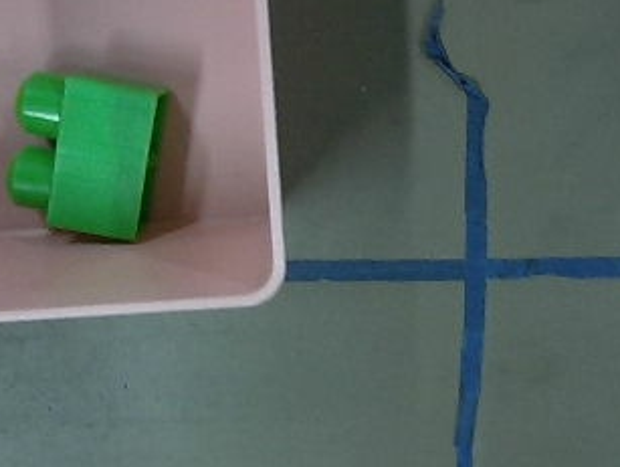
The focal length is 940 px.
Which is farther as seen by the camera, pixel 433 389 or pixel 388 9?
pixel 433 389

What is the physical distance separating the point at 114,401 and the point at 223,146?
133mm

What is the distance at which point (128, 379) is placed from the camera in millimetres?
444

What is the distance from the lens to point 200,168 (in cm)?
41.9

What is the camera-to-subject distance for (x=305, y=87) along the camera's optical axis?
0.411m

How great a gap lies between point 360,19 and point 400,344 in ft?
0.490

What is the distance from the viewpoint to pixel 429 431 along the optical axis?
446 millimetres

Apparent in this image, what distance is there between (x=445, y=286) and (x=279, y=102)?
0.113 meters

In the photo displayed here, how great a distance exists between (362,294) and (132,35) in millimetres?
154

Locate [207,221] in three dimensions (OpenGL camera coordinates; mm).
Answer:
(-46, 6, -423)

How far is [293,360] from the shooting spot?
17.32 inches

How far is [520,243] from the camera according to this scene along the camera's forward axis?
0.425 metres

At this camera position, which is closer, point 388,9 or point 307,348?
point 388,9

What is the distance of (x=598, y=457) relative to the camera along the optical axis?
44.8cm

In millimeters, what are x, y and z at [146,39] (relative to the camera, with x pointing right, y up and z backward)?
(-71, 84, -407)

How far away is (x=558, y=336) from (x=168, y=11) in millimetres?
229

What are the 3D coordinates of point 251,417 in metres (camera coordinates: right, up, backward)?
(-0.028, -0.087, -0.446)

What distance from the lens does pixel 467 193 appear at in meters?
0.420

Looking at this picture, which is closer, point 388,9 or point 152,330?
point 388,9

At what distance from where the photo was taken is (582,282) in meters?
0.428

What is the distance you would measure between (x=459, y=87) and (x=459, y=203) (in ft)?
0.169
